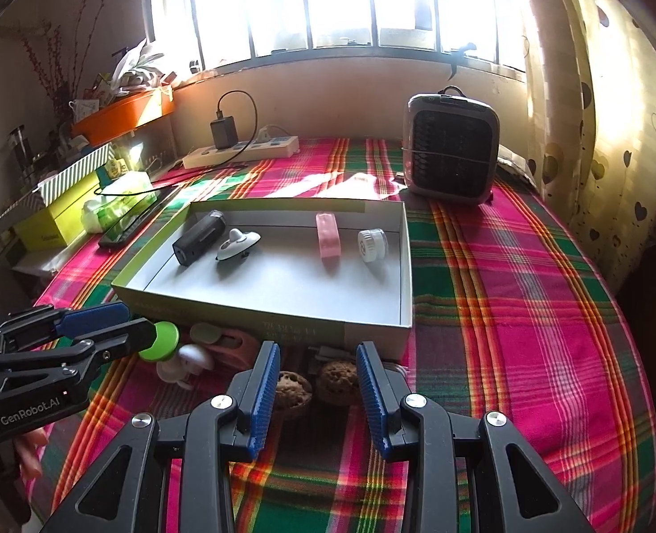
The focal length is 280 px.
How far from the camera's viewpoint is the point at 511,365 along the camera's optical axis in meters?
0.15

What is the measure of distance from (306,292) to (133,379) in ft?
0.51

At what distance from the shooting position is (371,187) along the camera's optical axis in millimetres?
355

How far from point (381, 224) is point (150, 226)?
0.32m

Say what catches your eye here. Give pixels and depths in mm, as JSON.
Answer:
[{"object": "small heater", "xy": [451, 149], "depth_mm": 270}]

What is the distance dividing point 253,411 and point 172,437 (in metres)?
0.03

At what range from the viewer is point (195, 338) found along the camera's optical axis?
161 mm

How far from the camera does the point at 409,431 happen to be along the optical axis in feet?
0.22

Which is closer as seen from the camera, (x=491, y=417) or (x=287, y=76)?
(x=491, y=417)

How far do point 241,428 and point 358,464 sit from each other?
0.09 meters

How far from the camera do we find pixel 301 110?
55.0 centimetres

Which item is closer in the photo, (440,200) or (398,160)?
(440,200)

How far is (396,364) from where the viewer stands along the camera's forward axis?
0.538 feet

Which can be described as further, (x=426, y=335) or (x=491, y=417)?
(x=426, y=335)

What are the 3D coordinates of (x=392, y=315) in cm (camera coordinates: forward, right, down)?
(19.1, 4.6, 3.5)

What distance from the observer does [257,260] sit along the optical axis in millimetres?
249

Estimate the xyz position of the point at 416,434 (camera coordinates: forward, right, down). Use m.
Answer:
(0.066, 0.026, 0.048)

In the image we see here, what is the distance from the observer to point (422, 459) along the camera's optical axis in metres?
0.05
